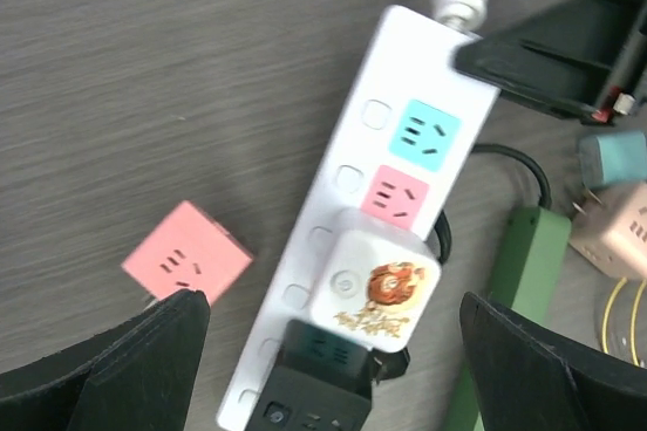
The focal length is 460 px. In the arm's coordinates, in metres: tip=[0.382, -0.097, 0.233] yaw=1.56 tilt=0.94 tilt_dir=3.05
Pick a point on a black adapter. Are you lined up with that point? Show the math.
Black adapter: pixel (310, 403)
Spot straight below the gripper: (316, 288)
Error right in the image ~ -0.002 m
Error up in the image ~ -0.060 m
Image right, in the arm's axes = (cos(yaw), sin(yaw)) = (cos(1.56), sin(1.56)) = (0.011, 1.000)
Image up, in the arm's axes = (-sin(yaw), cos(yaw)) = (-1.000, 0.011)
Move = error right * image right + error up * image up = -0.002 * (0.011, 1.000) + (-0.060) * (-1.000, 0.011) = (0.060, -0.003) m
Goal = tip + move = (0.382, -0.097) + (0.060, -0.003) = (0.442, -0.100) m
Length of the move = sqrt(0.060**2 + (-0.003)**2) = 0.060 m
Lined up (within 0.02 m)? 0.060 >= 0.02, so no
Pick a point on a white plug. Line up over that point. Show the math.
White plug: pixel (375, 289)
Spot straight below the gripper: (316, 288)
Error right in the image ~ 0.029 m
Error up in the image ~ 0.000 m
Image right, in the arm's axes = (cos(yaw), sin(yaw)) = (cos(1.56), sin(1.56)) = (0.011, 1.000)
Image up, in the arm's axes = (-sin(yaw), cos(yaw)) = (-1.000, 0.011)
Move = error right * image right + error up * image up = 0.029 * (0.011, 1.000) + 0.000 * (-1.000, 0.011) = (0.000, 0.029) m
Goal = tip + move = (0.382, -0.097) + (0.000, 0.029) = (0.382, -0.068) m
Length of the move = sqrt(0.000**2 + 0.029**2) = 0.029 m
Lined up already (within 0.02 m)? 0.029 >= 0.02, so no
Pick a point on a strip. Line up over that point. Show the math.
Strip: pixel (372, 158)
Spot straight below the gripper: (316, 288)
Error right in the image ~ 0.034 m
Error up in the image ~ 0.074 m
Image right, in the arm's axes = (cos(yaw), sin(yaw)) = (cos(1.56), sin(1.56)) = (0.011, 1.000)
Image up, in the arm's axes = (-sin(yaw), cos(yaw)) = (-1.000, 0.011)
Move = error right * image right + error up * image up = 0.034 * (0.011, 1.000) + 0.074 * (-1.000, 0.011) = (-0.074, 0.035) m
Goal = tip + move = (0.382, -0.097) + (-0.074, 0.035) = (0.308, -0.062) m
Length of the move = sqrt((-0.074)**2 + 0.035**2) = 0.082 m
Lined up already (within 0.02 m)? 0.082 >= 0.02, so no
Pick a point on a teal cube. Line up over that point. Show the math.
Teal cube: pixel (613, 158)
Spot straight below the gripper: (316, 288)
Error right in the image ~ 0.246 m
Error up in the image ~ 0.099 m
Image right, in the arm's axes = (cos(yaw), sin(yaw)) = (cos(1.56), sin(1.56)) = (0.011, 1.000)
Image up, in the arm's axes = (-sin(yaw), cos(yaw)) = (-1.000, 0.011)
Move = error right * image right + error up * image up = 0.246 * (0.011, 1.000) + 0.099 * (-1.000, 0.011) = (-0.096, 0.247) m
Goal = tip + move = (0.382, -0.097) + (-0.096, 0.247) = (0.286, 0.150) m
Length of the move = sqrt((-0.096)**2 + 0.247**2) = 0.265 m
Lined up already (within 0.02 m)? 0.265 >= 0.02, so no
